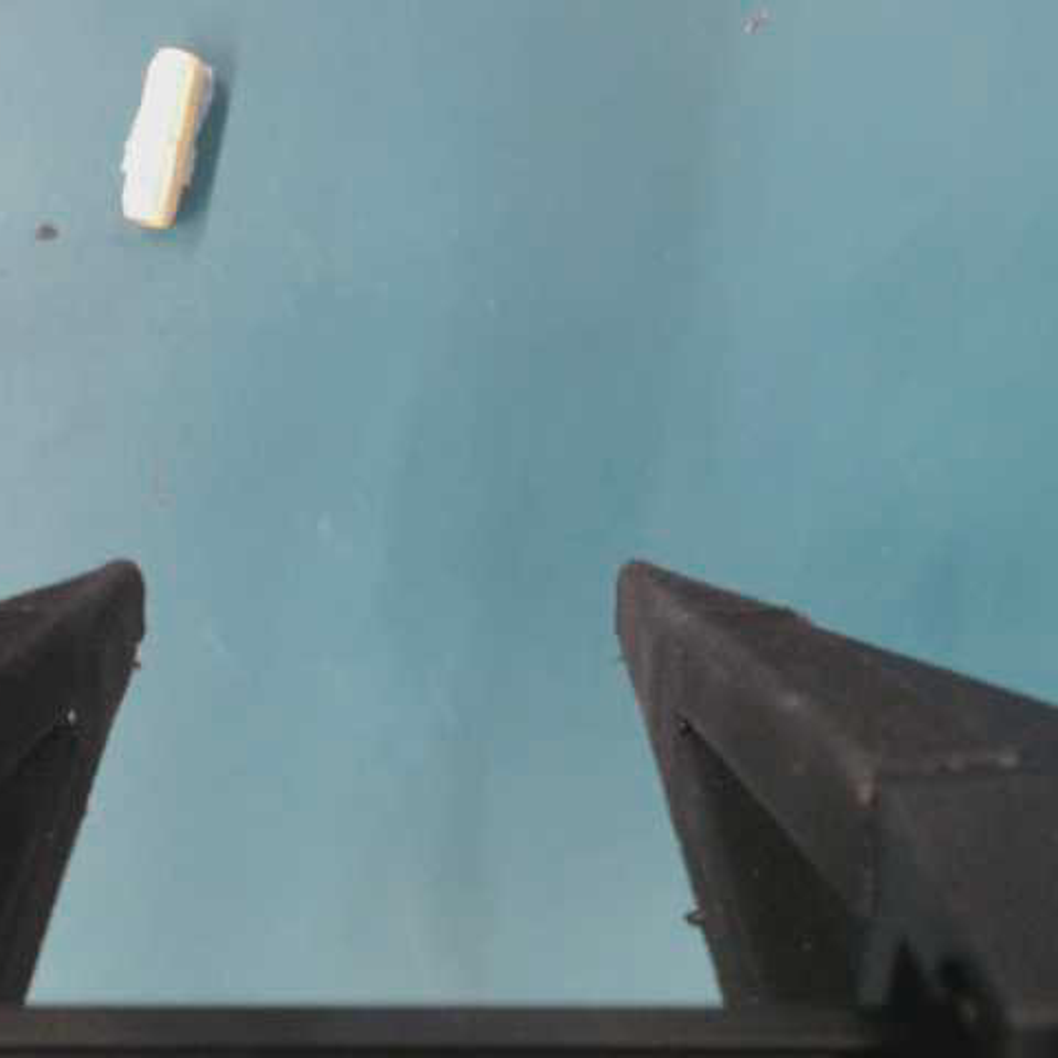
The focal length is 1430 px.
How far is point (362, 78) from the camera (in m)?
0.203
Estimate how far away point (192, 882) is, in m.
0.210
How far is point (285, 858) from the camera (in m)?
0.209
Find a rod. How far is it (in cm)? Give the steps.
Pixel: (164, 135)
Edges: (143, 225), (184, 51)
Span in the image = √((184 - 143)² + (225 - 51)²) = 179 px
Actual span ≈ 2.4 cm
Depth = focal length × actual span / span in the image = 1430 × 2.4 / 179 = 19.2 cm
